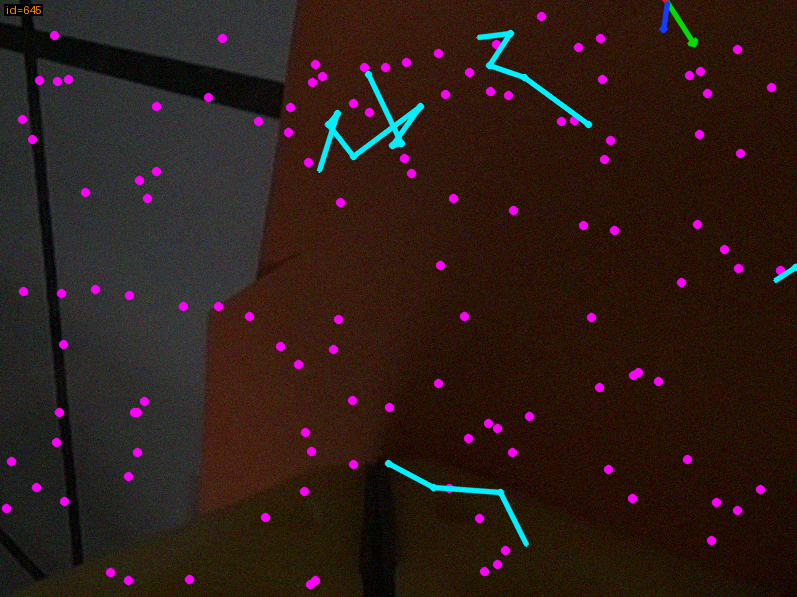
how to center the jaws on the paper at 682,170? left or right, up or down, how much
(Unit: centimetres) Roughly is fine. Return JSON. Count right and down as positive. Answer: {"right_cm": 2, "down_cm": -4}
